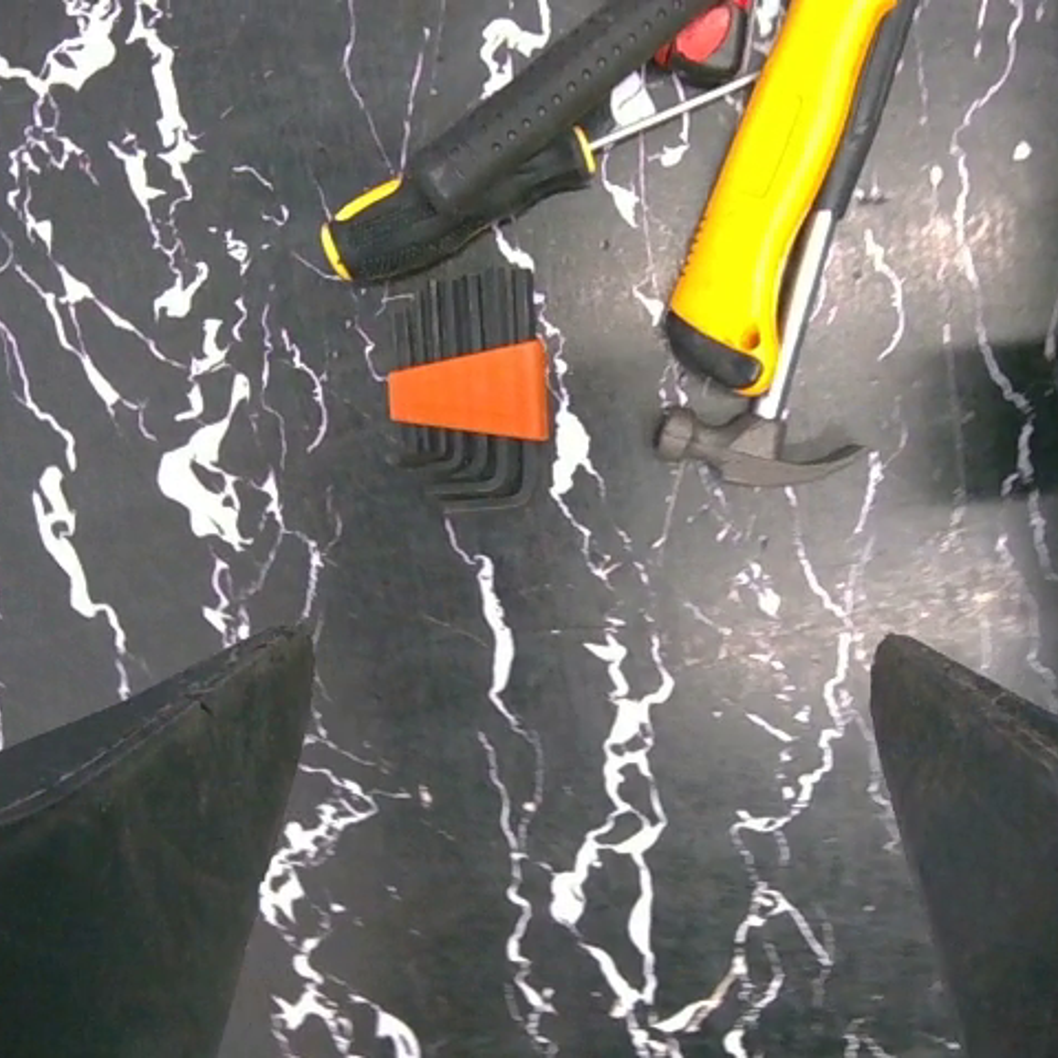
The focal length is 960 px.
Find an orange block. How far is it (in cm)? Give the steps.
Location: (479, 395)
Edge pixels: (389, 390), (547, 390)
Size in the image = 547 - 389 = 158 px
True size ≈ 5.1 cm
Depth = focal length * true size / size in the image = 960 * 5.1 / 158 = 31.0 cm
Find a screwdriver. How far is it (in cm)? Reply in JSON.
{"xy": [389, 236], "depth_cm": 28.0}
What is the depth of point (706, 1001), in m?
0.352
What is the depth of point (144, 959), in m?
0.096
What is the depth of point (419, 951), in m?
0.352
